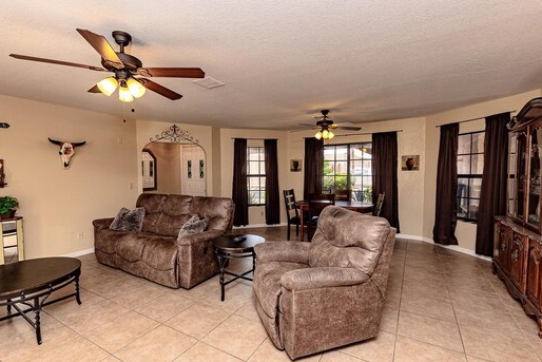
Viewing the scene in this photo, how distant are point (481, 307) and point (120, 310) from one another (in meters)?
3.74

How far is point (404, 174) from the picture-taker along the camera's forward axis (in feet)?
19.3

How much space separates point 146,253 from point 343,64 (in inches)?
124

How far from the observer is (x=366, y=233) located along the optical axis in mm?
2251

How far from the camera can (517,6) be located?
190 cm

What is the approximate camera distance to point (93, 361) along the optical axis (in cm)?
196

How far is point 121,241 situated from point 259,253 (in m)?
2.07

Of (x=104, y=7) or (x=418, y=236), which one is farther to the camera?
(x=418, y=236)

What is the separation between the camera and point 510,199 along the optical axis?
374 cm

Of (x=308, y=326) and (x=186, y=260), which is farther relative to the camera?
(x=186, y=260)

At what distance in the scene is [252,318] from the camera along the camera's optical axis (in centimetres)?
262

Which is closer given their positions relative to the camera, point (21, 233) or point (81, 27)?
point (81, 27)

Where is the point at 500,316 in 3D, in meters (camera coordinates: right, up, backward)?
(2.23, -1.32, -2.76)

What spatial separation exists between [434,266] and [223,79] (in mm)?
3999

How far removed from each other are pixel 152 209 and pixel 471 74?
463cm

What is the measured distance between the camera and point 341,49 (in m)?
2.46

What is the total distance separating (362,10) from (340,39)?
41cm

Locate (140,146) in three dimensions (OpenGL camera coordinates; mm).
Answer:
(-2715, 720, -5488)

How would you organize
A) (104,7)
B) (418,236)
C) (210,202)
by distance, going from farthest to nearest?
(418,236) > (210,202) > (104,7)

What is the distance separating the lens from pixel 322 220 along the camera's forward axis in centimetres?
294

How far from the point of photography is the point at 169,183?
7.76 m

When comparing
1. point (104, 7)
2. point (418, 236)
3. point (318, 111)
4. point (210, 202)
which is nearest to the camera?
point (104, 7)

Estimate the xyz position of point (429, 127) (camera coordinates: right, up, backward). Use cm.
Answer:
(310, 106, -552)
